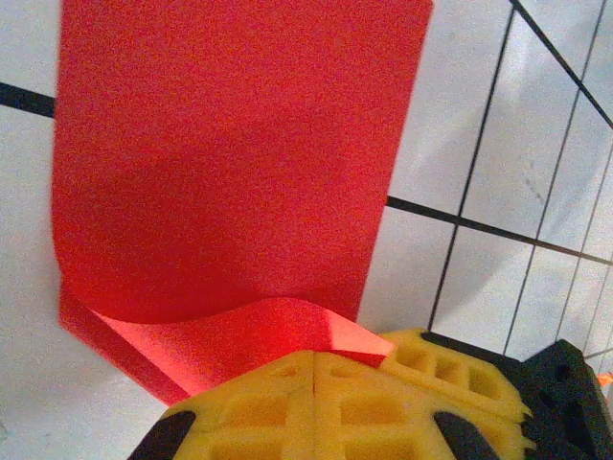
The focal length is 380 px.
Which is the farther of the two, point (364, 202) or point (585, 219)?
point (585, 219)

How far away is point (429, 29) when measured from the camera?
0.449ft

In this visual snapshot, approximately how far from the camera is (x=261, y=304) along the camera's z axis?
11.4 cm

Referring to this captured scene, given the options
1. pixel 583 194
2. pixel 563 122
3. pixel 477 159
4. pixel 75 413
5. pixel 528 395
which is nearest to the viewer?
pixel 75 413

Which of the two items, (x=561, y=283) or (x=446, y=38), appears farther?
(x=561, y=283)

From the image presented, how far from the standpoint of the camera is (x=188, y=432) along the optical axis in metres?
0.059

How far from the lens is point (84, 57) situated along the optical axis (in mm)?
75

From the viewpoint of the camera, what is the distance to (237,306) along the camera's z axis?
4.32 inches

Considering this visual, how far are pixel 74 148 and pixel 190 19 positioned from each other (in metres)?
0.039

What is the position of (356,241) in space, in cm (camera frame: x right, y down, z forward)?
(1.9, 0.3, 13.6)

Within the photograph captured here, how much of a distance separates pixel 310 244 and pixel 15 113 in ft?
0.266

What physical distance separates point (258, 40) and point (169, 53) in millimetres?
24

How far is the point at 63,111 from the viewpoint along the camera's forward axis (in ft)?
0.247

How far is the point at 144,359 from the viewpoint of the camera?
0.313 ft

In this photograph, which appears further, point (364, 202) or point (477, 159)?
point (477, 159)

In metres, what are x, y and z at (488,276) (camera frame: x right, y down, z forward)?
(0.102, 0.024, 0.209)

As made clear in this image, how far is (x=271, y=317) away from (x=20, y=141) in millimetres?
76

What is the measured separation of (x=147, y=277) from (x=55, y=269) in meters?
0.019

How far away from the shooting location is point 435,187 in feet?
0.523

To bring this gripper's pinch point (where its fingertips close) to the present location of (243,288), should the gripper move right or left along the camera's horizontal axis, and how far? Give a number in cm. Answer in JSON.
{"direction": "left", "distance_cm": 1.9}

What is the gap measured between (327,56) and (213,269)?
0.070 m

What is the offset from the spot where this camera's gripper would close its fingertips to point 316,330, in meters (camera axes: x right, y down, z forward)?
(0.002, -0.003, 0.026)

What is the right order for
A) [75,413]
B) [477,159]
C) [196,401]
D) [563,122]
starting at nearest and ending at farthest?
[196,401], [75,413], [477,159], [563,122]

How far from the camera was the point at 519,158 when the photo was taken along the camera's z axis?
7.94 inches

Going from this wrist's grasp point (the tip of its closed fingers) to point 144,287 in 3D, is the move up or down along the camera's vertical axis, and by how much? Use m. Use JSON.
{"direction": "up", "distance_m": 0.021}

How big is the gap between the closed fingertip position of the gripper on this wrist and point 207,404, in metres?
0.033

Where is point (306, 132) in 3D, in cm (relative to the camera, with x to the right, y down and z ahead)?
(0.0, -3.0, 11.3)
